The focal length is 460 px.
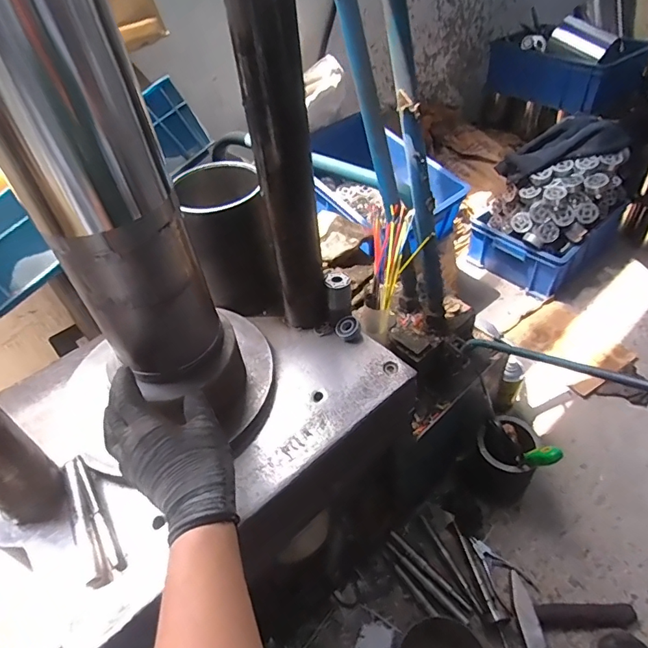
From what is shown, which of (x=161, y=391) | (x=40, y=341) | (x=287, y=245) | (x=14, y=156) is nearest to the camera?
(x=14, y=156)

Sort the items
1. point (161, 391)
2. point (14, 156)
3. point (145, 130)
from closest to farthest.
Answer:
point (14, 156), point (145, 130), point (161, 391)

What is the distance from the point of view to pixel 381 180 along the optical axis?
2.167 feet

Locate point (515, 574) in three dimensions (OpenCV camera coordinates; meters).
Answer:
(0.335, 0.438, 0.813)

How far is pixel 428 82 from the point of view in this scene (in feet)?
4.947

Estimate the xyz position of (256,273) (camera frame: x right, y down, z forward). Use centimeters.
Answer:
(-9.7, -7.4, 66.8)

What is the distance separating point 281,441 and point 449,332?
0.359m

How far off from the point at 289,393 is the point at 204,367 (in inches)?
4.61

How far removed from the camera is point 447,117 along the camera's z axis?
61.49 inches

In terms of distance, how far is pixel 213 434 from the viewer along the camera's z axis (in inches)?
16.81

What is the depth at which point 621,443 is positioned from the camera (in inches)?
38.39

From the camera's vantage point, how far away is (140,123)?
37.2 cm

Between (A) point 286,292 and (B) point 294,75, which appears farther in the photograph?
(A) point 286,292

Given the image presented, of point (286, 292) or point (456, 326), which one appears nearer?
point (286, 292)

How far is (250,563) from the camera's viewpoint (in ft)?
2.609

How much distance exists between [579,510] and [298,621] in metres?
0.550

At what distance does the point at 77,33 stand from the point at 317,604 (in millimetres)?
854

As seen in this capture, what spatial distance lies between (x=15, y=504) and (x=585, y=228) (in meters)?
1.265

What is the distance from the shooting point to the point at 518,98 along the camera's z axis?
59.91 inches

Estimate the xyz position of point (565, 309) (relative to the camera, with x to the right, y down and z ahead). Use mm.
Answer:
(647, -40, 1242)

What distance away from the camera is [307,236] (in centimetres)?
58.0

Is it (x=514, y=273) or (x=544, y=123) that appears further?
(x=544, y=123)

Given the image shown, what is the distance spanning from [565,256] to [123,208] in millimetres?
1133
